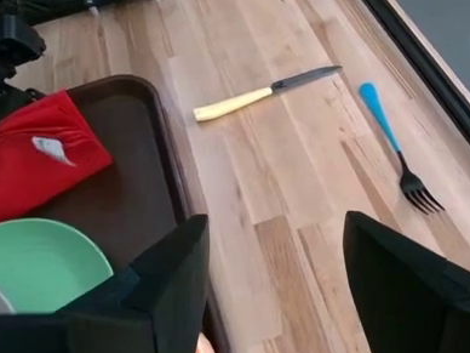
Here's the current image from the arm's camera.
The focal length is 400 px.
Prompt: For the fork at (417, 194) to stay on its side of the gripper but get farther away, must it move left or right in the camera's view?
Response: Right.

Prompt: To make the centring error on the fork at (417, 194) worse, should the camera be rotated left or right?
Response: Left.

